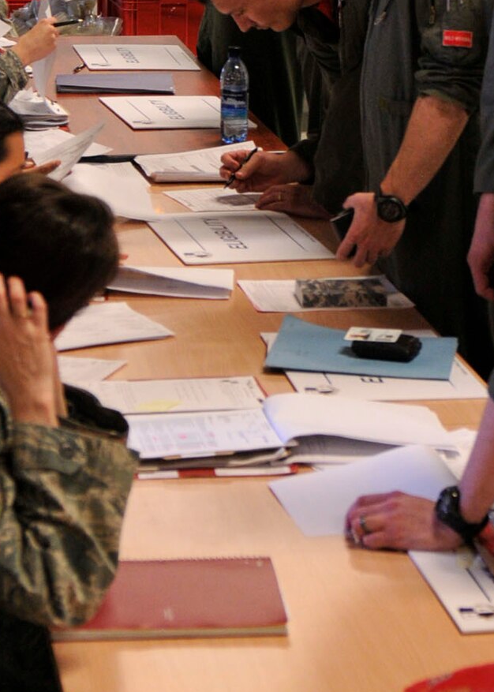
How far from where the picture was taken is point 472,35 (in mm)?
2687

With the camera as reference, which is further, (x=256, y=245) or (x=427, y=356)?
(x=256, y=245)

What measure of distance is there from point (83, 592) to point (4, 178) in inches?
30.4

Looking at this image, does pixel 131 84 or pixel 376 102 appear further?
pixel 131 84

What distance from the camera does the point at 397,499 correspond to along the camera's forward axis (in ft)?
6.01

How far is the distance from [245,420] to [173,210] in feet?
3.59

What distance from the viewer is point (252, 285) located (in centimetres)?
269

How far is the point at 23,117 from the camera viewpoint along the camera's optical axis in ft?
11.8

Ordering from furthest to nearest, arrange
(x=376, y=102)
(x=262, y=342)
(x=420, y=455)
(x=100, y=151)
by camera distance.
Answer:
(x=100, y=151), (x=376, y=102), (x=262, y=342), (x=420, y=455)

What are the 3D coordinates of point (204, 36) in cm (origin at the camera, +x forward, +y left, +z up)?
(437, 12, 83)

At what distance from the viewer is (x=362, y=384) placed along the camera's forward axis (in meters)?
2.25

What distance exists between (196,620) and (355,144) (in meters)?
1.59

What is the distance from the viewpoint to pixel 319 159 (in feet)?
10.3

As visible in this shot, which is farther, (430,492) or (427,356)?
(427,356)

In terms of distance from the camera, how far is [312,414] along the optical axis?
2.09 metres

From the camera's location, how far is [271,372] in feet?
7.57

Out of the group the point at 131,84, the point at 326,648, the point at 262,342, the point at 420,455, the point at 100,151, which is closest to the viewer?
the point at 326,648

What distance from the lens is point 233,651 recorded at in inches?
64.3

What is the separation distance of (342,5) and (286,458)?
1224 millimetres

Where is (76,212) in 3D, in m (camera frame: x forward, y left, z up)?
(1.67, 0.17, 0.14)

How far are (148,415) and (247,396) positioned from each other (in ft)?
0.46

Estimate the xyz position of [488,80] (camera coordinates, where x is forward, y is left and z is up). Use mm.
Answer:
(2661, -398, 438)

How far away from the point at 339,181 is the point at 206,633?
5.26ft
